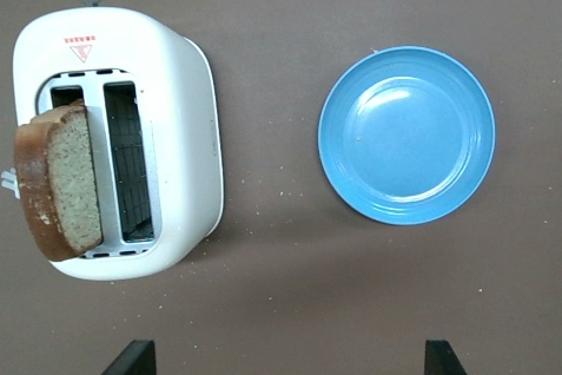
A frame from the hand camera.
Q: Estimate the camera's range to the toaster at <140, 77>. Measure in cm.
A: The toaster at <140, 77> sits about 35.8 cm away.
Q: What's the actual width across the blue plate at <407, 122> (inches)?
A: That'd be about 7.8 in.
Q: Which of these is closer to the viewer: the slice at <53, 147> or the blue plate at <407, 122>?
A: The slice is the nearer one.
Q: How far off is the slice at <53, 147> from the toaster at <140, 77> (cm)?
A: It's about 8.9 cm.
